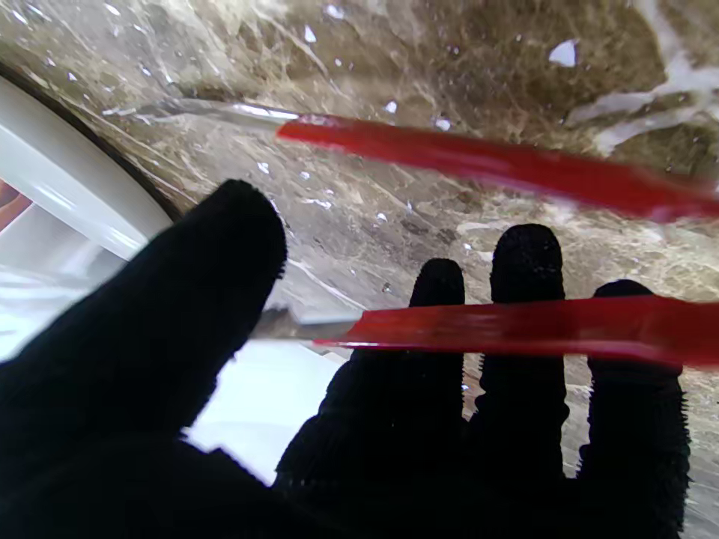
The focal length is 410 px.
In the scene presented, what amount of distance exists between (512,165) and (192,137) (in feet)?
0.552

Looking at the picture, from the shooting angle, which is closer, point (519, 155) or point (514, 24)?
point (514, 24)

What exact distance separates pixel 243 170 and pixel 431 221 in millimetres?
108

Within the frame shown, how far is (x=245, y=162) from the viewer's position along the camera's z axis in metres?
0.211

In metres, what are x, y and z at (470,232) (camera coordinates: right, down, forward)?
(0.045, -0.015, 0.160)

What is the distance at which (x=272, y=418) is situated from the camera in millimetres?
592

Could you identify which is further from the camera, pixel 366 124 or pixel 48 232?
pixel 48 232

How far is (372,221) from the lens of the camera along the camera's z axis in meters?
0.193

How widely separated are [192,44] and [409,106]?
90mm

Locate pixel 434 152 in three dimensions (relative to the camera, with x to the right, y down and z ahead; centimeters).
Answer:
(2.5, -3.8, 13.1)

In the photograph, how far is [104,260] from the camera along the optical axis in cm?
67.7

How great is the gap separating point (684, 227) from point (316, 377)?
0.563 m

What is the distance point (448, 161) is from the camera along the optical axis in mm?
132

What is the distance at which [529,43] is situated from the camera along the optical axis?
9.2 centimetres

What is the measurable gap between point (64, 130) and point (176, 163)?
0.252 feet

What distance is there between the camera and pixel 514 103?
10.6 centimetres

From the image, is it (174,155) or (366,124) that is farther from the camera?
(174,155)

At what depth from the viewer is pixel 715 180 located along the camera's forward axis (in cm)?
9.3

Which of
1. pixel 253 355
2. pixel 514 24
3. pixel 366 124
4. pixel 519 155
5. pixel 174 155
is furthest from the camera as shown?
pixel 253 355

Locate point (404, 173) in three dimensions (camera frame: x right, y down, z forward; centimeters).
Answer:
(1.7, -3.6, 15.1)

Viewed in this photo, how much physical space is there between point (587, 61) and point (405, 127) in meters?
0.057

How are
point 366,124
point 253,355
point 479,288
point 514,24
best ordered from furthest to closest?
1. point 253,355
2. point 479,288
3. point 366,124
4. point 514,24

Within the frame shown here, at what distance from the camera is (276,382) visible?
0.615m
